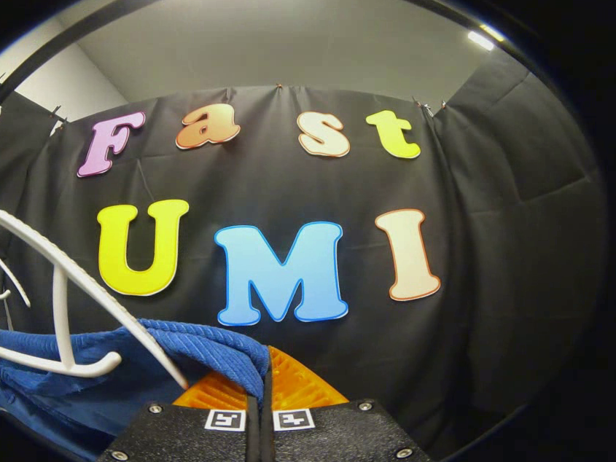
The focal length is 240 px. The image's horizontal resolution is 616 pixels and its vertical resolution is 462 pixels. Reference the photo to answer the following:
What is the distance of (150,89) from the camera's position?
69.55 inches

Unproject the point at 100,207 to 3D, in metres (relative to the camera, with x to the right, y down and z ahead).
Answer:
(-0.679, -0.103, 0.545)

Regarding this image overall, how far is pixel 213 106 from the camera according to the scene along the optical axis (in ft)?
2.441

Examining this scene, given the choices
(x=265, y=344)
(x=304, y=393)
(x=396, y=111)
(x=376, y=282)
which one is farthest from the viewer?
(x=396, y=111)

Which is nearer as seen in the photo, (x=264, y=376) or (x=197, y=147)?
(x=264, y=376)

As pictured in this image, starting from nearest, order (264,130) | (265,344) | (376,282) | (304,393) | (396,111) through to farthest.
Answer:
(304,393) → (265,344) → (376,282) → (264,130) → (396,111)

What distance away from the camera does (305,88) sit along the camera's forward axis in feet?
2.775

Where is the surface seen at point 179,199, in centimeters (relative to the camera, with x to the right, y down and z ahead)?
(-37.8, -11.3, 61.6)

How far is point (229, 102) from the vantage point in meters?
0.760

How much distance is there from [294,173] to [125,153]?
63.3 cm

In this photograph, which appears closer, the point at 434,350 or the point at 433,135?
the point at 434,350

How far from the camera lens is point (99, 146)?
0.593m

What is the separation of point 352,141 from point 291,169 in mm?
272

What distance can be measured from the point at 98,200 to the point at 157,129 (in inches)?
14.87

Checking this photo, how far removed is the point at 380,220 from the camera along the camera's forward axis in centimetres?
69.3

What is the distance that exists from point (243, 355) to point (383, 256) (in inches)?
24.27

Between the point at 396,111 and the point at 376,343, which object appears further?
the point at 396,111

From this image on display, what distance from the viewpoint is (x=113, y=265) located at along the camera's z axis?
503 millimetres

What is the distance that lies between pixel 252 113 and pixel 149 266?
27.56 inches

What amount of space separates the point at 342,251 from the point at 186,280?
1.463ft

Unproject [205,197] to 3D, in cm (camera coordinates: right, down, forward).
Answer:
(-30.0, -11.5, 63.7)

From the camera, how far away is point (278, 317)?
0.583 meters

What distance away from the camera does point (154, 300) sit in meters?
0.515
